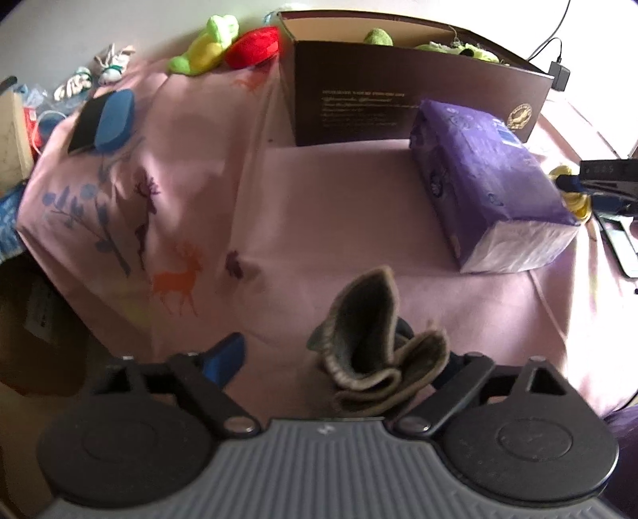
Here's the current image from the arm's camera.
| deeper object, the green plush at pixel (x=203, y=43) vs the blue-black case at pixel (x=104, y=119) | green plush |
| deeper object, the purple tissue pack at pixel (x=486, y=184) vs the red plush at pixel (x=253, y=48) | red plush |
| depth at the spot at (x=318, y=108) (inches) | 9.6 |
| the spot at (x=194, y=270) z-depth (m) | 0.267 |
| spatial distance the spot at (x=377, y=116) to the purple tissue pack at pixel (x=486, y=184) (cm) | 13.6 |
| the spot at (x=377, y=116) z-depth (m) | 0.259 |
